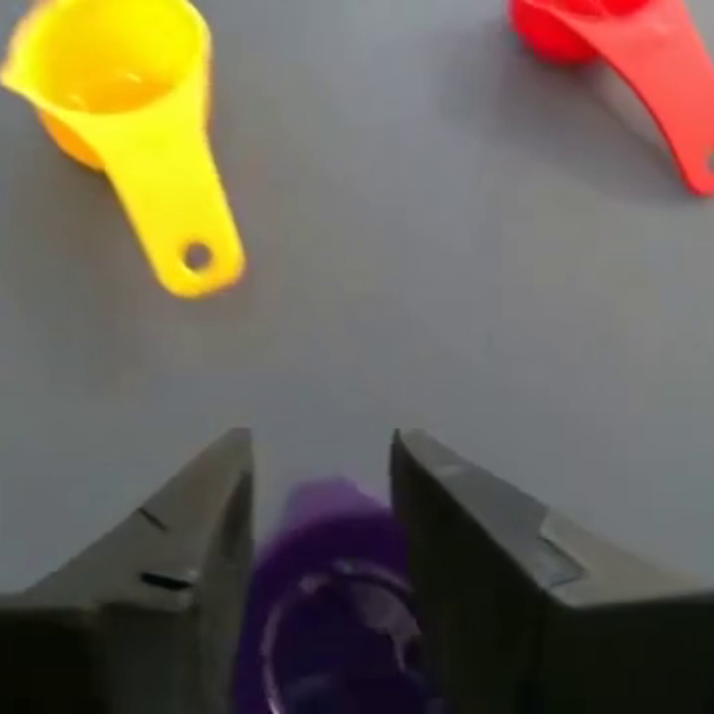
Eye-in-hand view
Judging by the wrist camera, the tool tip reaches alignment with the purple cup seen at (328, 594) by moving down.
Moving straight along its axis, the tool tip reaches the level of the purple cup seen at (328, 594) after 5.9 centimeters.
